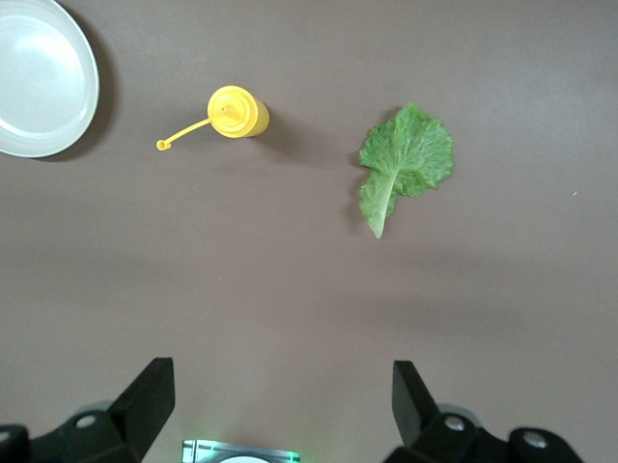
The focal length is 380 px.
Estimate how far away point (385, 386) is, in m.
0.597
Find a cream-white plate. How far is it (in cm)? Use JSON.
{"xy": [39, 77], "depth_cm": 46.8}
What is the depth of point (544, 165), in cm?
51.0
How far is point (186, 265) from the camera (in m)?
0.542
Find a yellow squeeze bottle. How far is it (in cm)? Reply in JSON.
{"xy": [236, 110], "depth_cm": 34.3}
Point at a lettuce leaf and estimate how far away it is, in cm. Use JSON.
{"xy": [406, 164], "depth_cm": 48.5}
